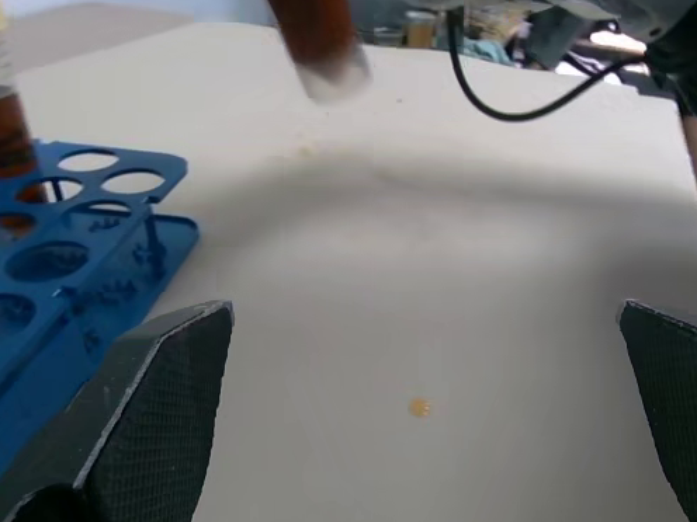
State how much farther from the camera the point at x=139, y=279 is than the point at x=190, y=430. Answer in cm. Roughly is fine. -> 18
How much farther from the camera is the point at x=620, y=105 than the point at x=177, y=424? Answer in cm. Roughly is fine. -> 45
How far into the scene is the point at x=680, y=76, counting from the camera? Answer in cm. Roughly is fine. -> 30
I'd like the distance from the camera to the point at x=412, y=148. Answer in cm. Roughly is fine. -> 41
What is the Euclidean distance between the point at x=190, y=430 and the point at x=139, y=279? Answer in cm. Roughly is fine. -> 19
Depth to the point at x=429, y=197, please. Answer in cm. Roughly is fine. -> 35
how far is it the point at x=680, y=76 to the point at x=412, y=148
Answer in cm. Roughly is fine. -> 18
